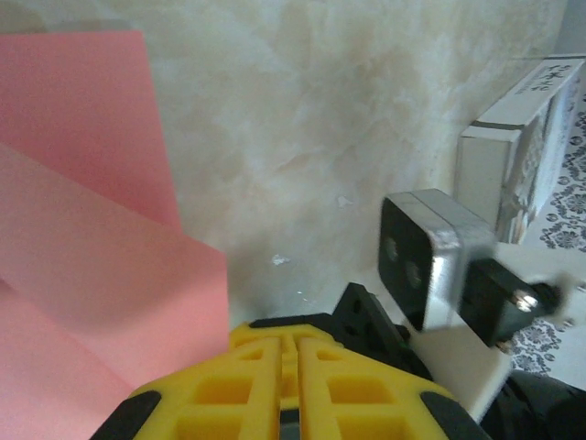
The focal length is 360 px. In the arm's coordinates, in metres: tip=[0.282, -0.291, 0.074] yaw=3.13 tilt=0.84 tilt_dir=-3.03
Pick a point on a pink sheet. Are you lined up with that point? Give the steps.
Pink sheet: pixel (78, 348)
Where the gripper would land, going straight down: (168, 277)
Gap right in the image: about -0.034 m
Gap up in the image: about -0.013 m
Image right, in the arm's axes = (cos(yaw), sin(yaw)) = (cos(3.13), sin(3.13)) = (-1.000, 0.012)
Image up, in the arm's axes = (-sin(yaw), cos(yaw)) = (-0.012, -1.000)
Move = gap right * image right + gap up * image up = -0.034 * (-1.000, 0.012) + (-0.013) * (-0.012, -1.000) = (0.034, 0.013) m
Target = tip + move = (0.282, -0.291) + (0.034, 0.013) = (0.316, -0.278) m
Length of the move = sqrt(0.034^2 + 0.013^2) = 0.036 m
Lined up (within 0.02 m)? 0.036 >= 0.02, so no
